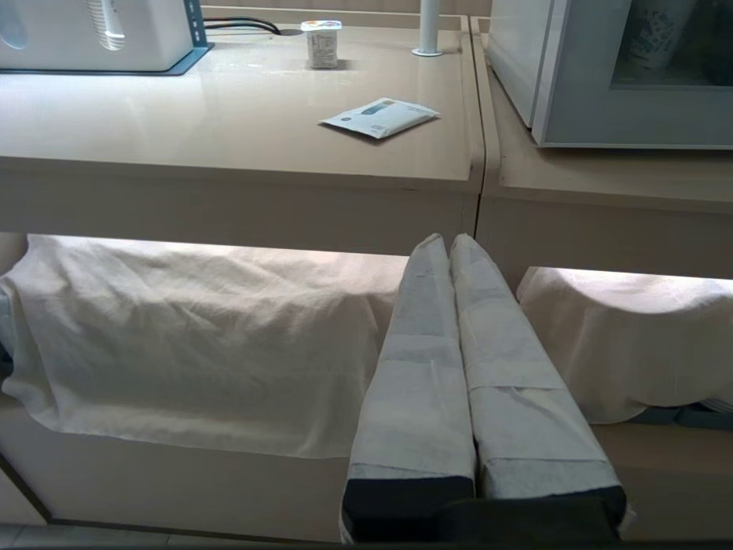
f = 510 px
> the spot at pixel [416, 171] vs the spot at pixel [128, 35], which is further away
spot at pixel [128, 35]
> how far away is the spot at pixel [709, 371] from the camera in this shot
Give it in centimeters. Leave out the unit.
75
> Are the camera and the spot at pixel [40, 469] separated by more than 41cm? (yes/no)
yes
> What distance is the spot at pixel [426, 204] from the camera at? Give it in centimeters. Leave out the unit.
54
> Looking at this photo, what's the depth of the spot at pixel [639, 51]? Give it in centimeters. Leave out the unit.
63
> Are the camera and the spot at pixel [680, 332] separated by more than 100cm? (yes/no)
no
> how far the spot at pixel [128, 35] from the spot at pixel [416, 171]
Give it in centimeters. Leave out the unit.
53
